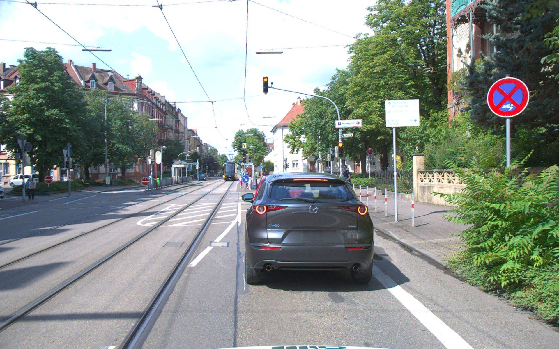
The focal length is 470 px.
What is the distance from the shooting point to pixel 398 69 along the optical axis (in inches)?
1246

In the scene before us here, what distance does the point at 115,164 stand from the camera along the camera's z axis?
7059cm

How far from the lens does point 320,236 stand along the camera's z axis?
241 inches

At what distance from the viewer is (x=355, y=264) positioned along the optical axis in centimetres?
601

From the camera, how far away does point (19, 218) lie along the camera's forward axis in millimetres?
18909

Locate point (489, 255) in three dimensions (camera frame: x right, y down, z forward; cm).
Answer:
(257, 99, 586)

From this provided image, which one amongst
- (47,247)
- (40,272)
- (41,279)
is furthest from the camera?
(47,247)

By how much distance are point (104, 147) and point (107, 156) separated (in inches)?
101

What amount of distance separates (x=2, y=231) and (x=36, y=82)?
34.6m

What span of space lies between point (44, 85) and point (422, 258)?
4385 cm

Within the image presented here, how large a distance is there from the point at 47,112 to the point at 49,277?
136 feet

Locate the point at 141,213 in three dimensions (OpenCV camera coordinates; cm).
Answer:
(-578, 161, 1901)

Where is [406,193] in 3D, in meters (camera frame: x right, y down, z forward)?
(5.85, 1.00, 22.43)

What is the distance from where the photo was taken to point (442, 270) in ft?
26.2

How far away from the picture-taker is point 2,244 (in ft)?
36.3

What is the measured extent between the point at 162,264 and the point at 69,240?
178 inches

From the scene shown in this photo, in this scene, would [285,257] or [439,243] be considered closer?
[285,257]

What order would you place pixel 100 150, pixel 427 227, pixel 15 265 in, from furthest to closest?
1. pixel 100 150
2. pixel 427 227
3. pixel 15 265

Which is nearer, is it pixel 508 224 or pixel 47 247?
pixel 508 224

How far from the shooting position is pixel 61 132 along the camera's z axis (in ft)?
148

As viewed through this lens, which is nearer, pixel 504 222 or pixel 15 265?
pixel 504 222

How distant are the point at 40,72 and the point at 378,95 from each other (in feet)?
104

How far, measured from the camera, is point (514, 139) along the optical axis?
1507 cm
